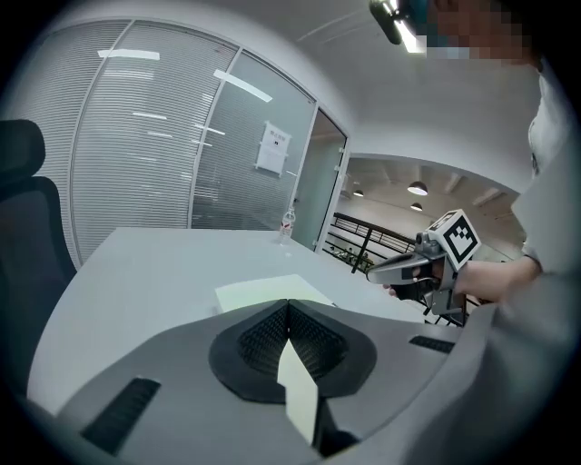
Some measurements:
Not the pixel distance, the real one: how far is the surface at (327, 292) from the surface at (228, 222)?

3.8 ft

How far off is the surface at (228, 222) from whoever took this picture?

4.1 ft

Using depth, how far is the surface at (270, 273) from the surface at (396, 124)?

9.3 ft

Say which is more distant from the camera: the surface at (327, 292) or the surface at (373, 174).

the surface at (373, 174)

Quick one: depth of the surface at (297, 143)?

4.6 ft

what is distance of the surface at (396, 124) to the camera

5.1 ft

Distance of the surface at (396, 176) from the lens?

9.2 ft

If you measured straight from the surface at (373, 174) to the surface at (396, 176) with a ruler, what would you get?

1.9 ft

